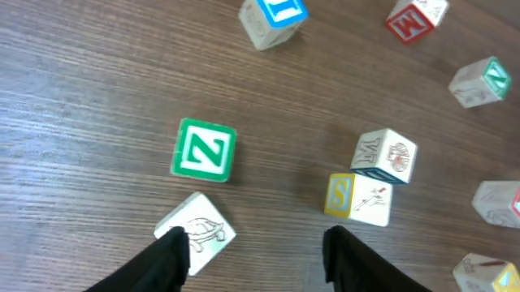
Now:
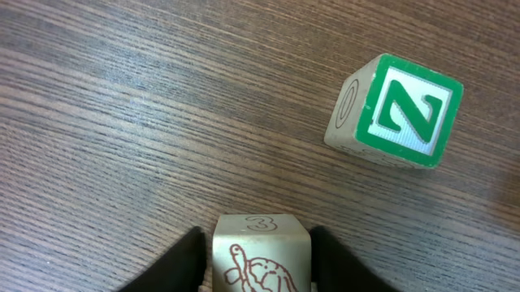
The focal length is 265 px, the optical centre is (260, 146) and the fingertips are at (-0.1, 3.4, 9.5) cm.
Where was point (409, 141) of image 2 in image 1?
[207, 167]
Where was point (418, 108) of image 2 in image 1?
[209, 147]
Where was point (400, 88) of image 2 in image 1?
[198, 137]
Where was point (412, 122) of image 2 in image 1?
[208, 156]
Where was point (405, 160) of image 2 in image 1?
[207, 179]
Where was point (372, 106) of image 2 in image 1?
[181, 150]
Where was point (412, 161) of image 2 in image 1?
[211, 179]
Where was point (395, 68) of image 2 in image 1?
[193, 126]
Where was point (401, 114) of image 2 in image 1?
[201, 152]
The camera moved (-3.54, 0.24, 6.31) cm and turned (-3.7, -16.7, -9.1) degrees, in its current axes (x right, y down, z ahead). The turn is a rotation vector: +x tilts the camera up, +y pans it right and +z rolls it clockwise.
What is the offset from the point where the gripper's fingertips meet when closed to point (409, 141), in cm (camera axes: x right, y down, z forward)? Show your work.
Match in image 1: (207, 167)
Lens distortion: small
With the camera's turn undone = (207, 167) rotated by (3.7, 16.7, 9.1) degrees = (283, 147)
Disparity in x = 283 - 409 = -126 px
Pixels from centre = 283 - 260 = 23 px
Depth = (focal length × move right - pixels from centre × move ahead) / disparity = (265 × (-3.54) - 23 × 6.31) / (-126) = (-938.1 - 145.13) / (-126) = -1083.23 / (-126) = 8.6 cm
Right of the camera = (x - centre x) × depth / focal length = (409 - 260) × 8.6 / 265 = 4.8 cm
Down from the camera = (y - centre y) × depth / focal length = (141 - 146) × 8.6 / 265 = -0.2 cm
From the fingertips = (right, down, depth) - fingertips = (4.8, -0.2, 8.6) - (-0.1, 3.4, 9.5) = (4.9, -3.6, -0.9) cm
Would closing now pinch that exact spot? no
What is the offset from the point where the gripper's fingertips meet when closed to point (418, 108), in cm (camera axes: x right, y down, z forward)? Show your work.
Match in image 1: (209, 147)
Lens distortion: small
With the camera's turn undone = (209, 147) rotated by (3.7, 16.7, 9.1) degrees = (288, 128)
Disparity in x = 288 - 418 = -130 px
Pixels from centre = 288 - 260 = 28 px
Depth = (focal length × move right - pixels from centre × move ahead) / disparity = (265 × (-3.54) - 28 × 6.31) / (-130) = (-938.1 - 176.68) / (-130) = -1114.78 / (-130) = 8.6 cm
Right of the camera = (x - centre x) × depth / focal length = (418 - 260) × 8.6 / 265 = 5.1 cm
Down from the camera = (y - centre y) × depth / focal length = (108 - 146) × 8.6 / 265 = -1.2 cm
From the fingertips = (right, down, depth) - fingertips = (5.1, -1.2, 8.6) - (-0.1, 3.4, 9.5) = (5.2, -4.6, -0.9) cm
Would closing now pinch that exact spot? no
